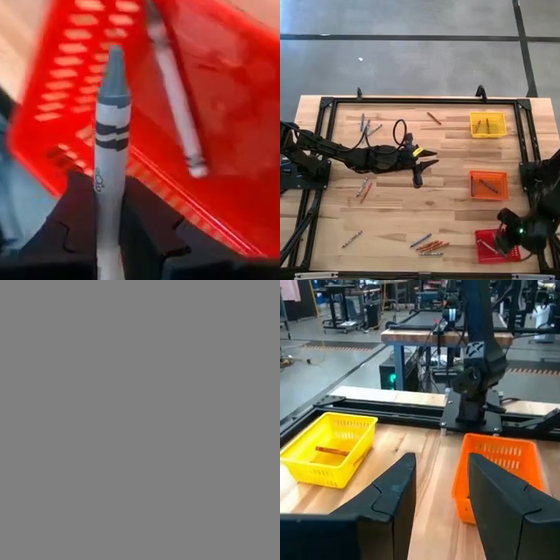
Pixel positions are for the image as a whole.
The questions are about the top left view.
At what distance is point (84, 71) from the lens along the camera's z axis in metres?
0.17

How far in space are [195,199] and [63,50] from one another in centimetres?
10.4

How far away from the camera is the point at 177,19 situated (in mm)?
163

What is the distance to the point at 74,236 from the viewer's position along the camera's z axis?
0.07m

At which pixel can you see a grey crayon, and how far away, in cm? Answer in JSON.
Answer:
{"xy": [111, 143], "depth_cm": 8.3}

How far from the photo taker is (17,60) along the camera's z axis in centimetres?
22.8

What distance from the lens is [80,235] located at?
0.07 meters

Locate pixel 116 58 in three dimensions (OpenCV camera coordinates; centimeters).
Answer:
(-0.6, -1.9, 7.8)

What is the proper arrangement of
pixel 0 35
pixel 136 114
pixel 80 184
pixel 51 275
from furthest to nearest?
pixel 0 35 → pixel 136 114 → pixel 80 184 → pixel 51 275

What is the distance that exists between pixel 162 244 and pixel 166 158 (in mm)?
127

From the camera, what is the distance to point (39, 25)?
20.7 centimetres

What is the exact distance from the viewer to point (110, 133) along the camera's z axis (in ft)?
0.27

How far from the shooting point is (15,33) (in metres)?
0.22

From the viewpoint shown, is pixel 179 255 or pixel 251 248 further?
pixel 251 248

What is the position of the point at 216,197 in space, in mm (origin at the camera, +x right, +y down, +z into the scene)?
(38, 30, 186)

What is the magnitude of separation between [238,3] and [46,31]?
82 millimetres

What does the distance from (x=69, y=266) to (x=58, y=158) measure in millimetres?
147

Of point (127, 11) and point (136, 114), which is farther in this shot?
point (136, 114)
